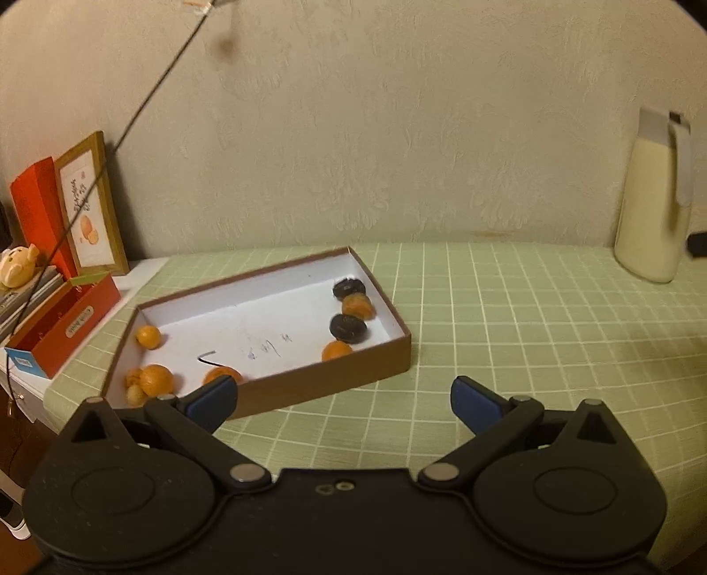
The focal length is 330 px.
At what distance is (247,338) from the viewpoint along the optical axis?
1.279 ft

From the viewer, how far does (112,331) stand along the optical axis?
1.463ft

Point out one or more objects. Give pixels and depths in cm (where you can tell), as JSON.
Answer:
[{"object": "dark cable", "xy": [150, 95]}, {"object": "green checked tablecloth", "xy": [508, 336], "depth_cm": 33.0}]

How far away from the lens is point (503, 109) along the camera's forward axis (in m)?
0.40

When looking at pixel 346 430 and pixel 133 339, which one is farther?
pixel 133 339

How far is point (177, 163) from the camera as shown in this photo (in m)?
0.56

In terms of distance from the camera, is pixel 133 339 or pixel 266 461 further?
pixel 133 339

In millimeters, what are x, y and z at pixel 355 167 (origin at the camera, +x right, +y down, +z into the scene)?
(15, -220, 515)

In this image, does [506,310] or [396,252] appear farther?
[396,252]

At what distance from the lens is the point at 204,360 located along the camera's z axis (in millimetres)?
363

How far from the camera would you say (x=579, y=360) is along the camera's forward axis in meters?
0.28

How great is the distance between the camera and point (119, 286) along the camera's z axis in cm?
59.8

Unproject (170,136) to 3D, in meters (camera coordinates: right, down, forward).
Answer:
(-0.352, -0.328, 0.530)

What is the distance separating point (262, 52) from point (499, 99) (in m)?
0.39

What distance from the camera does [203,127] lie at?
51.4cm

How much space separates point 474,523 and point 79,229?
0.95 metres

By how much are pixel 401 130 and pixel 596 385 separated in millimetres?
444

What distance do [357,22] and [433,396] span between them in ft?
1.73
